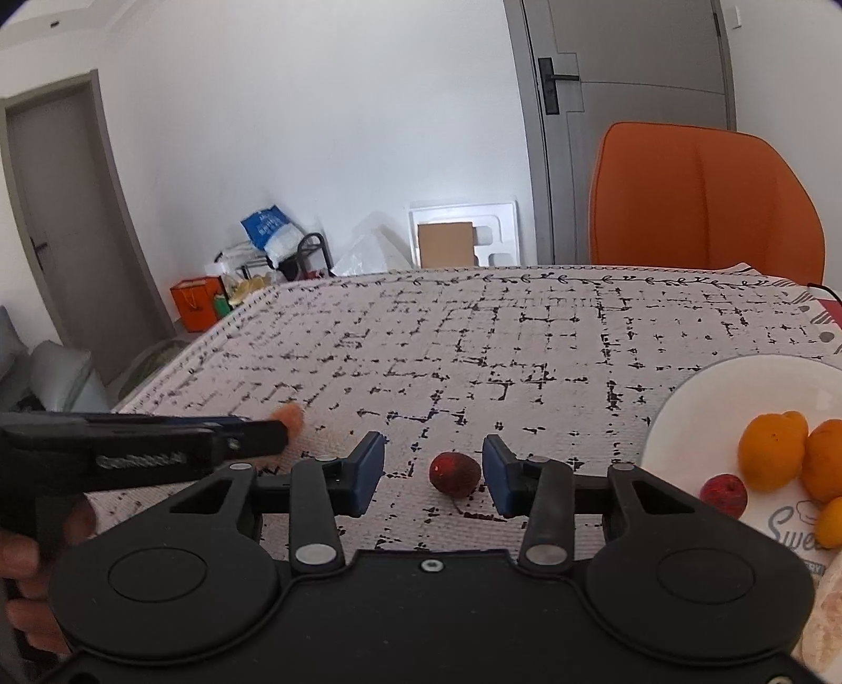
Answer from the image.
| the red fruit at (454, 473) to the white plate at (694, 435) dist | 11.9 cm. |
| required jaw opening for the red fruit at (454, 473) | 2.4 cm. |
